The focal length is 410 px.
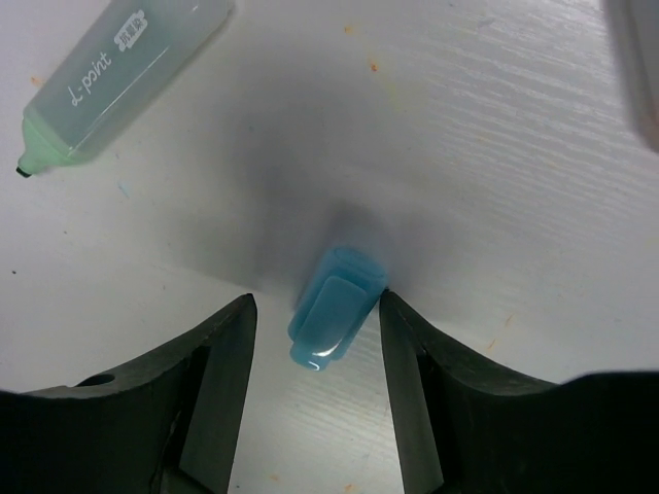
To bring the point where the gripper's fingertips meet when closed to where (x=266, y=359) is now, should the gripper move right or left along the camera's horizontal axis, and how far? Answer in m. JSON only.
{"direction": "left", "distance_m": 0.023}

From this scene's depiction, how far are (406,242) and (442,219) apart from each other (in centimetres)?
1.4

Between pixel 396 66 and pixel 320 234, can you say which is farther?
pixel 320 234

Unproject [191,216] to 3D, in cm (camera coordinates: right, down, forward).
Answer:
(-5.2, -1.2, 15.1)

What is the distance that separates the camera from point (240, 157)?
138 millimetres

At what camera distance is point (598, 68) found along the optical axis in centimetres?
10.9

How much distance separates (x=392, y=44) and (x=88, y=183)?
0.396 ft

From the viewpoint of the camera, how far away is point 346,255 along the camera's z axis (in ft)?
0.470

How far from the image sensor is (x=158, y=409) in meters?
0.065

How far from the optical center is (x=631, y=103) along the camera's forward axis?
111 millimetres

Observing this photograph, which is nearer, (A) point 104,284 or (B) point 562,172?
(B) point 562,172

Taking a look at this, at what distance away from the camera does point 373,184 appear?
0.134 meters

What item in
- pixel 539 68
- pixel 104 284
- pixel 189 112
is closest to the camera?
pixel 539 68

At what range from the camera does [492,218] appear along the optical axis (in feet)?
0.431

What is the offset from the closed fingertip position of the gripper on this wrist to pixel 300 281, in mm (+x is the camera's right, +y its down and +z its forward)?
(-7, -7, 5)

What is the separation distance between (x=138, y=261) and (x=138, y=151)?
0.150 feet

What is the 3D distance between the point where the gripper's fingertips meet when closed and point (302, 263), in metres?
0.015

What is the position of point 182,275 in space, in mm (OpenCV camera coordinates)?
(-60, 10, 163)

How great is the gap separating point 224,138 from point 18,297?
133mm

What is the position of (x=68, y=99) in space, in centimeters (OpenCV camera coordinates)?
(-8.4, -4.8, 12.8)

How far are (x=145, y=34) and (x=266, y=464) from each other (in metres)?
0.193

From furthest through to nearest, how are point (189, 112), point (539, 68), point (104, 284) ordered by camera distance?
point (104, 284), point (189, 112), point (539, 68)

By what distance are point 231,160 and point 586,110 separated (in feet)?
0.359

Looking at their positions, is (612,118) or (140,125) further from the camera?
(140,125)

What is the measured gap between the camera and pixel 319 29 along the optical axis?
117 mm

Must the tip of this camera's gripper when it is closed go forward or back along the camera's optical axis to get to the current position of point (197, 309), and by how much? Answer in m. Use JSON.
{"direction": "forward", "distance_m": 0.020}

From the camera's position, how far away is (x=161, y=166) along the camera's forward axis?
14.4 centimetres
